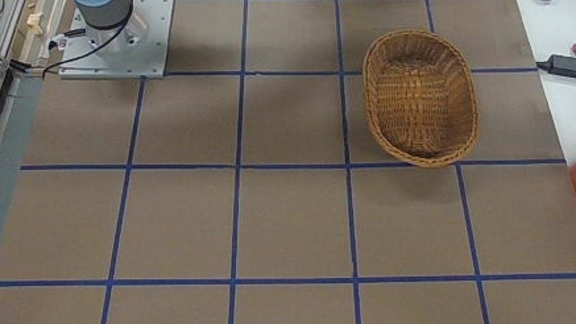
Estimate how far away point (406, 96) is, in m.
1.123
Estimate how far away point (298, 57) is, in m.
1.207
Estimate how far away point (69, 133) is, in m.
1.101
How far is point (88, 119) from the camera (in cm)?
112.0
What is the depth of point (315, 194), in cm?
103.2
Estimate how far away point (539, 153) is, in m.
1.069
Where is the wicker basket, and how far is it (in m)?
(421, 90), 1.133 m
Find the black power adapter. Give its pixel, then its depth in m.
(566, 65), 1.258 m
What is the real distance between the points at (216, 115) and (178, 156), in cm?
12.7
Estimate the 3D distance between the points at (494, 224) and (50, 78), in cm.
106.0
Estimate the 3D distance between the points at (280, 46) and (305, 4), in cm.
14.7
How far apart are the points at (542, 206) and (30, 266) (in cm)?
104.2
